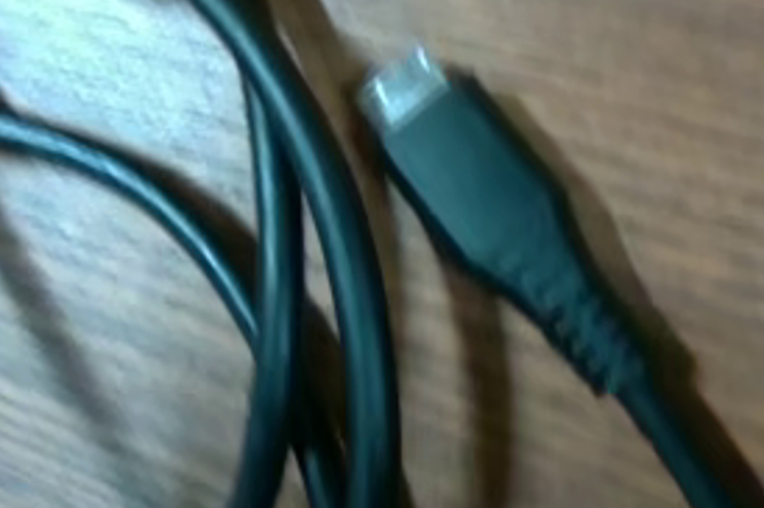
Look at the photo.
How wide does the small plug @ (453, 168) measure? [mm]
Looks like 15 millimetres.

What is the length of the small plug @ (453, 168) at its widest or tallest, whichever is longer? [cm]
I make the small plug @ (453, 168) about 4.6 centimetres.

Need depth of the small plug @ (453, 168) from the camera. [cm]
About 10.4 centimetres.

